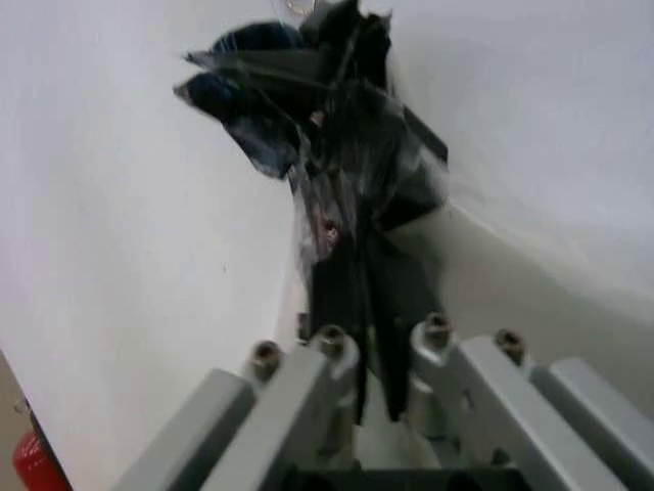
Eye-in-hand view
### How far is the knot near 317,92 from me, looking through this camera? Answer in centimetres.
11.0

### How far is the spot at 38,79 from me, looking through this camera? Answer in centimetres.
29.6

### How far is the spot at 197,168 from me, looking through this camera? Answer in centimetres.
23.0

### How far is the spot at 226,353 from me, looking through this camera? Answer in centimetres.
27.1

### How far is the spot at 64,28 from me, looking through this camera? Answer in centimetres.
25.8

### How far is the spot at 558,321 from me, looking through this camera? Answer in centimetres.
12.5

